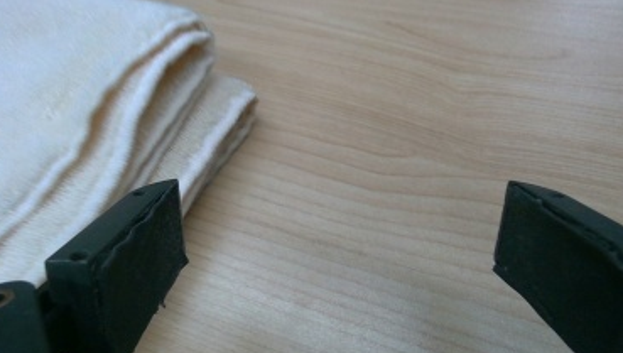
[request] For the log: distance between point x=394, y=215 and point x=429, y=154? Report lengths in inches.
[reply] That's roughly 1.4 inches.
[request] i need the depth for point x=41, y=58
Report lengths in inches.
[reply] It's roughly 5.5 inches from the lens.
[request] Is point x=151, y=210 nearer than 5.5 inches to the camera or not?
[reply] yes
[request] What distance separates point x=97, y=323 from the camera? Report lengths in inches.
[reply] 2.4 inches.
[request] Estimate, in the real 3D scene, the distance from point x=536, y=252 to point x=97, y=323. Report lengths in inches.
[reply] 3.4 inches
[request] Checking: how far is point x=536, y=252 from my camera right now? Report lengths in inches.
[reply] Looks like 3.2 inches.
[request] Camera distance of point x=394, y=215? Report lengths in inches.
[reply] Close to 5.7 inches.
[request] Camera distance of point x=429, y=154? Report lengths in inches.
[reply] About 6.3 inches.
